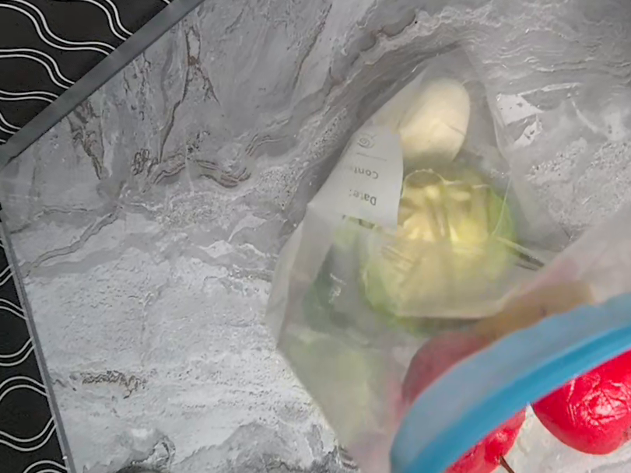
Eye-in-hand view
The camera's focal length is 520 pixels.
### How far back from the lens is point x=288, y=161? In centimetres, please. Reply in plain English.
Maybe 42.2 centimetres.

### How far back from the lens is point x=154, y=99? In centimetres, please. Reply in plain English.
Maybe 49.1 centimetres.

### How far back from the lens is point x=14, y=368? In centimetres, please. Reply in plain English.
Maybe 59.2 centimetres.

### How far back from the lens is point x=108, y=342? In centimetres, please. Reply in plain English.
Maybe 50.1 centimetres.

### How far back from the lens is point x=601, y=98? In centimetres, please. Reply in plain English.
Maybe 31.1 centimetres.

